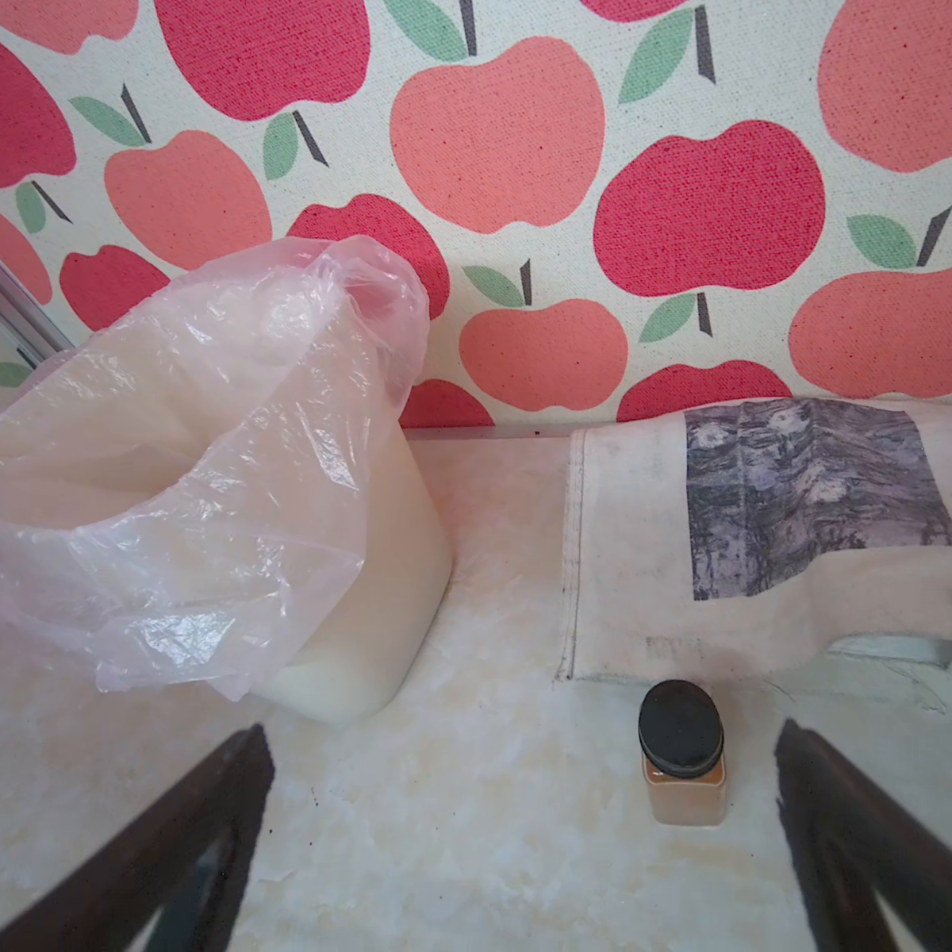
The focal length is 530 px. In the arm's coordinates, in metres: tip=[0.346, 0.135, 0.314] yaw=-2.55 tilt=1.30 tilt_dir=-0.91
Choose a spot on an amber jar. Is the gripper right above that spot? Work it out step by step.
Amber jar: at (680, 774)
Where the gripper would land: below the picture
Error right in the picture ≈ 0.032 m
Error up in the picture ≈ 0.063 m
Picture right, in the arm's axes = (cos(yaw), sin(yaw)) = (cos(-2.55), sin(-2.55)) = (-0.830, -0.558)
Picture up, in the arm's axes = (-sin(yaw), cos(yaw)) = (0.558, -0.830)
Move = error right · picture right + error up · picture up = 0.032 · (-0.830, -0.558) + 0.063 · (0.558, -0.830) = (0.009, -0.070) m
New position = tip + move = (0.346, 0.135) + (0.009, -0.070) = (0.355, 0.065) m
Distance to move = √(0.009² + (-0.070)²) = 0.071 m
Lined up (within 0.02 m)? 0.071 ≥ 0.02, so no
